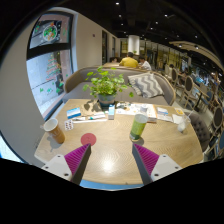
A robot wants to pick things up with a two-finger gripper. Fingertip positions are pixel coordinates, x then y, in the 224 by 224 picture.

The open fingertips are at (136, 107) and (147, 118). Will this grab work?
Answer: Yes

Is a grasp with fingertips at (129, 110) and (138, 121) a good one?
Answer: No

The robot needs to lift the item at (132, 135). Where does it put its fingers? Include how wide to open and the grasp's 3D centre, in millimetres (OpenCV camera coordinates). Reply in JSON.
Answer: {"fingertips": [[133, 111], [151, 112]], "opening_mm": 84, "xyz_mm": [128, 3, 360]}

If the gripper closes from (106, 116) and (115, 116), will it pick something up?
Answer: Yes

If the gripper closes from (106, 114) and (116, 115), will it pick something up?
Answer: Yes

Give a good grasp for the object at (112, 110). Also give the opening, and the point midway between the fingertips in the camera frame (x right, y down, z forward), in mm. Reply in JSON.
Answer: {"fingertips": [[105, 113], [116, 113]], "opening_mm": 77, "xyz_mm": [-8, 15, 608]}

